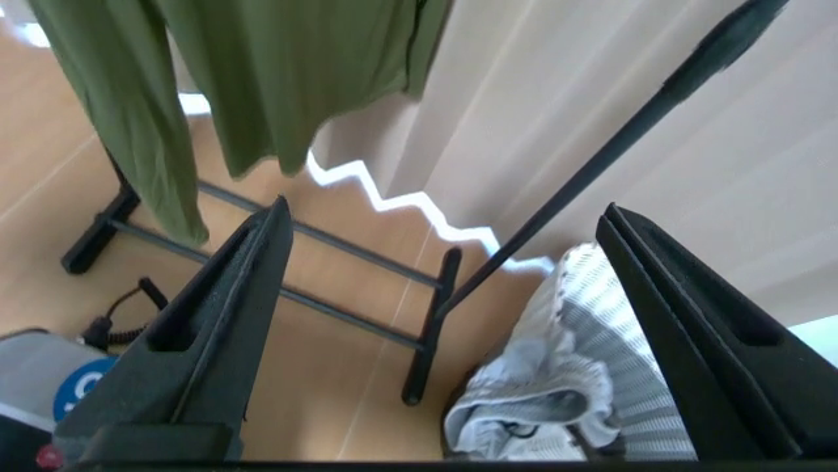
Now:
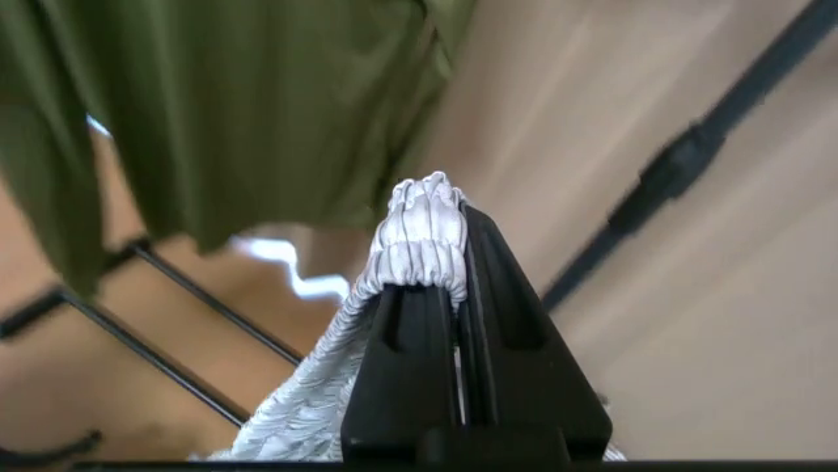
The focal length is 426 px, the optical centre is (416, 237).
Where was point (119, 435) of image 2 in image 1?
hidden
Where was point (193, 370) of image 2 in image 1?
hidden
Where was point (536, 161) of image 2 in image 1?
[554, 29]
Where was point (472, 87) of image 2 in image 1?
out of view
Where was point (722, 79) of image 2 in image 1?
out of view
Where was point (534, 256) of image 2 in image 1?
[550, 118]
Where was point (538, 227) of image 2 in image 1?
[554, 91]
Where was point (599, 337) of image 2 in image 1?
[603, 180]
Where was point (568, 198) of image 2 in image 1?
[584, 61]
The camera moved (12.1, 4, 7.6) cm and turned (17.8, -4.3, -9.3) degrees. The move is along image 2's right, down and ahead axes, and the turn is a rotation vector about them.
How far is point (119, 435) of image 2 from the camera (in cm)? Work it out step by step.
In image 1: hidden, so can't triangulate
Depth ~ 69.7 cm
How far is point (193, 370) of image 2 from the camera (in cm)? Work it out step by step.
In image 1: hidden, so can't triangulate
Depth ~ 78.4 cm
